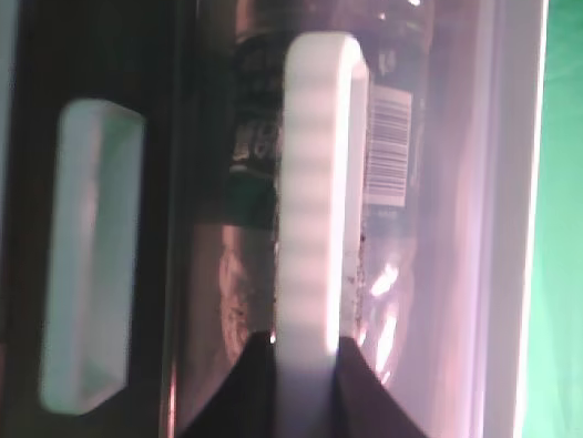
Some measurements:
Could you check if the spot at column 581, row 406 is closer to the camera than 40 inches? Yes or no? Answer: yes
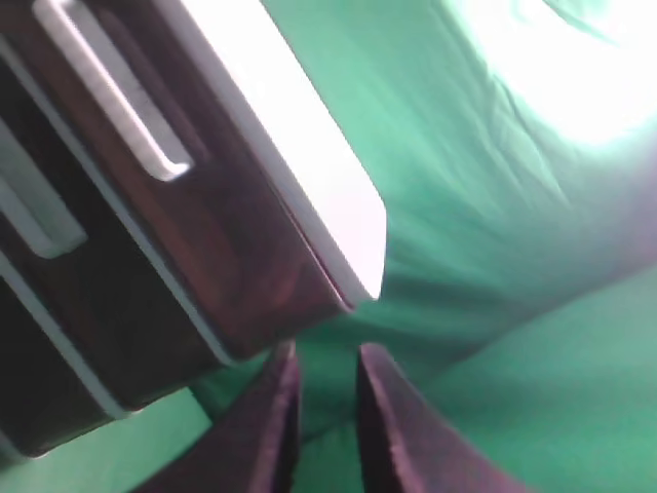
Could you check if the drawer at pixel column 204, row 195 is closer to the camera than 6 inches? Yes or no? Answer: no
